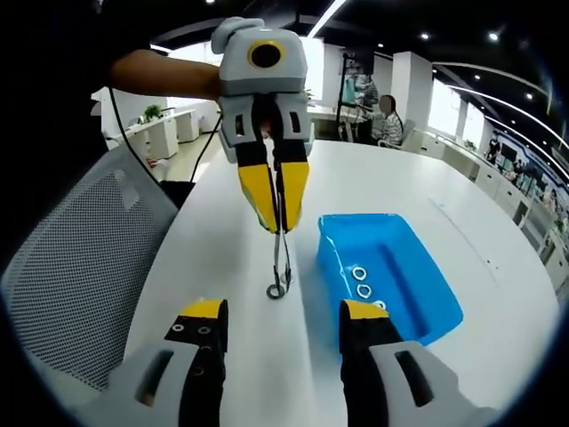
**Which is nearest the camera out of the surface at column 368, row 206 and the surface at column 227, row 236?**
surface at column 227, row 236

**Which is nearest the camera out of the surface at column 165, row 114 and the surface at column 303, row 78?**
surface at column 303, row 78

**Which is nearest the camera out of the surface at column 300, row 116 and the surface at column 261, row 282?**
surface at column 300, row 116

**Less than 39 cm from the camera: is that where the surface at column 340, row 267 is?**
yes

